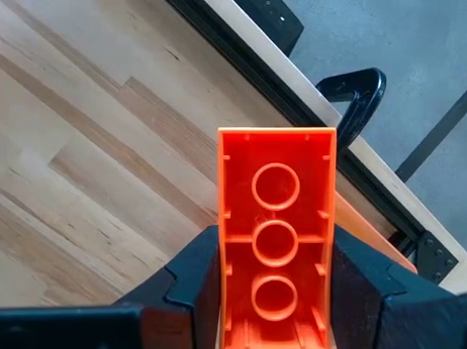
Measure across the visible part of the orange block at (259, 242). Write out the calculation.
Actual size ~ 3.0 cm
Opposite edges: (219, 242), (333, 242)
Size in the image = 333 - 219 = 114 px
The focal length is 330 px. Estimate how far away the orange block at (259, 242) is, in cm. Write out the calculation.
Depth = focal length * actual size / size in the image = 330 * 3.0 / 114 = 8.7 cm
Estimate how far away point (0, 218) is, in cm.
30.3
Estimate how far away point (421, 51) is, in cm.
129.8
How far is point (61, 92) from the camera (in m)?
0.294
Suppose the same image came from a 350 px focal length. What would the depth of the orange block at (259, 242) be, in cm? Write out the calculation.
Depth = focal length * actual size / size in the image = 350 * 3.0 / 114 = 9.2 cm
